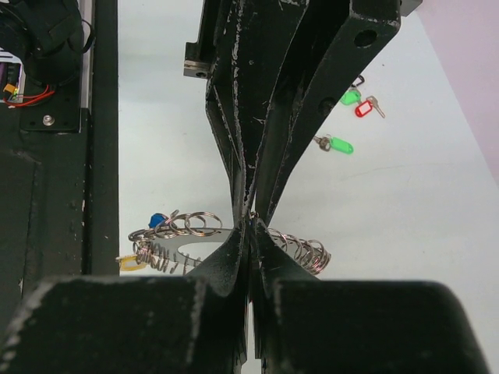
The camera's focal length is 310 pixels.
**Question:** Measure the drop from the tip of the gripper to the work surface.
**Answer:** 27.6 cm

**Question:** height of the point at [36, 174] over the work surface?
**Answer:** 0.0 cm

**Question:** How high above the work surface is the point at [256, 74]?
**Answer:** 32.1 cm

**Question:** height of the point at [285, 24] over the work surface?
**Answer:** 34.3 cm

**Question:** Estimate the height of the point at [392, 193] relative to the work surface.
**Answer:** 0.0 cm

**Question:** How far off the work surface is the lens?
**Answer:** 41.6 cm

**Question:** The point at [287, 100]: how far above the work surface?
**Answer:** 30.9 cm

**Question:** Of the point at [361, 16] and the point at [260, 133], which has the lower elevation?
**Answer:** the point at [260, 133]

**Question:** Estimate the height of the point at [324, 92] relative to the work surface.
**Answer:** 32.2 cm

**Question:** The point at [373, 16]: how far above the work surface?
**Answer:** 35.5 cm

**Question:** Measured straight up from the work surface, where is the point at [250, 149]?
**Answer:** 29.1 cm

